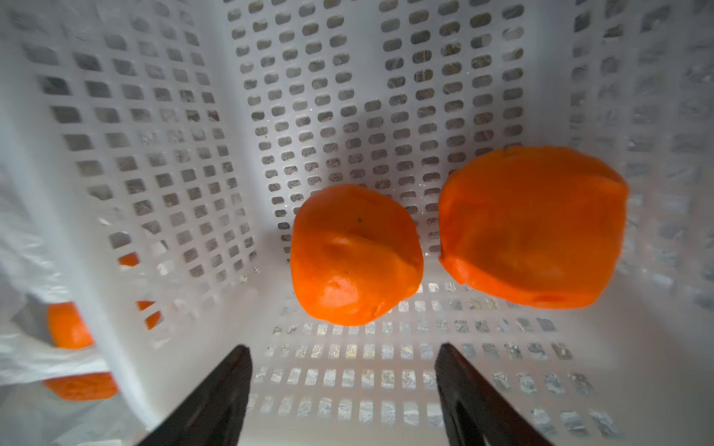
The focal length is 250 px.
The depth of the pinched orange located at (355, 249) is twelve centimetres.
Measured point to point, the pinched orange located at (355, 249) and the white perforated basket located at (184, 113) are thirteen centimetres apart.
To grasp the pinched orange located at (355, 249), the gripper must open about seven centimetres.
